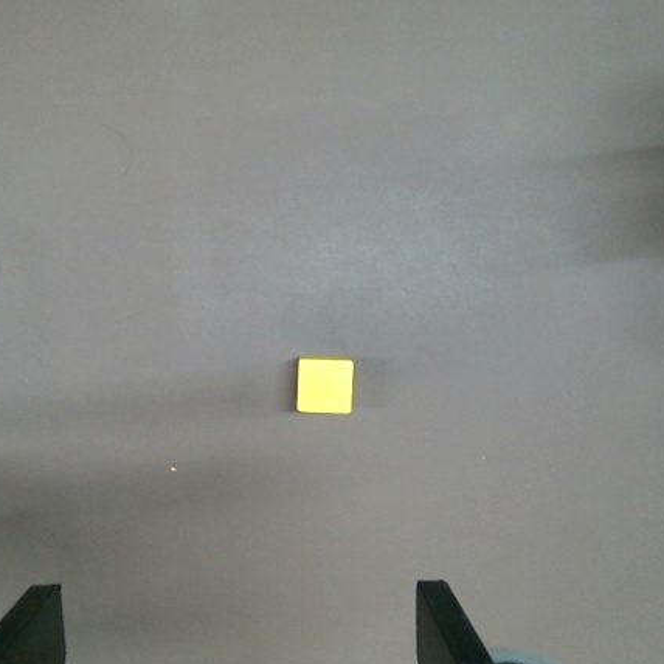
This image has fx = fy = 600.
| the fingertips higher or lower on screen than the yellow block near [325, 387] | lower |
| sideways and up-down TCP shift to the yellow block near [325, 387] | 55mm right, 4mm up |
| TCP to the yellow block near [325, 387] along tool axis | 385mm |
